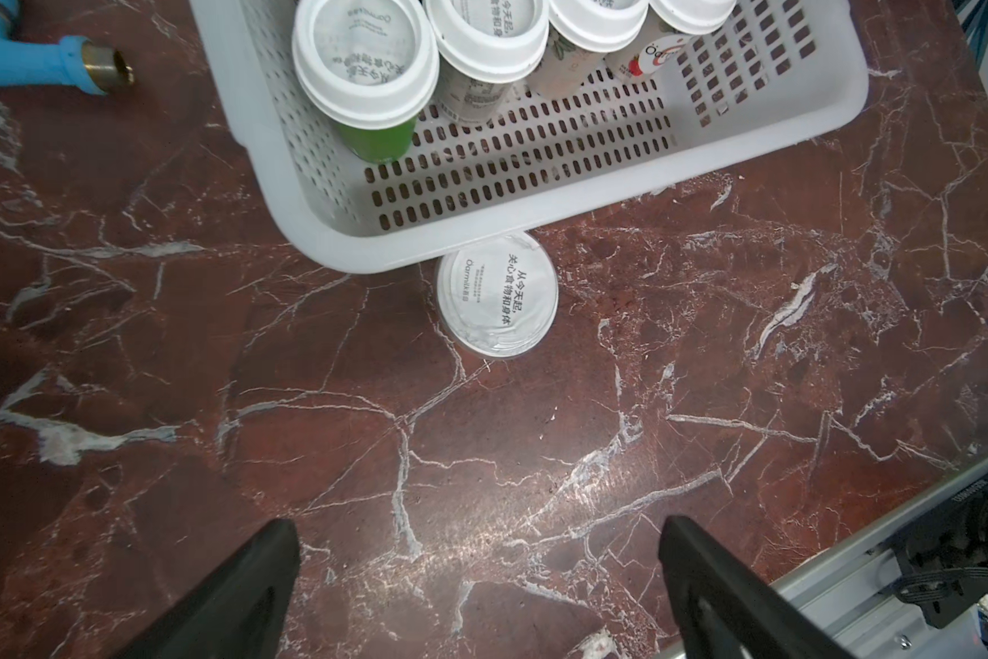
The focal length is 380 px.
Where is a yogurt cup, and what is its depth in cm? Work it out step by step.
Position in the image: (363, 36)
Endpoints: (296, 70), (437, 70)
Apparent span = 437 - 296 = 141 px
Real span ~ 6.8 cm
Depth = focal length * real span / apparent span = 380 * 6.8 / 141 = 18.3 cm
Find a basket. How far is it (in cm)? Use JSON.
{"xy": [764, 83], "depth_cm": 27.2}
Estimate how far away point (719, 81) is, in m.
0.292
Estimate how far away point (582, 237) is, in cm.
29.6
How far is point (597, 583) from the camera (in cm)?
26.5
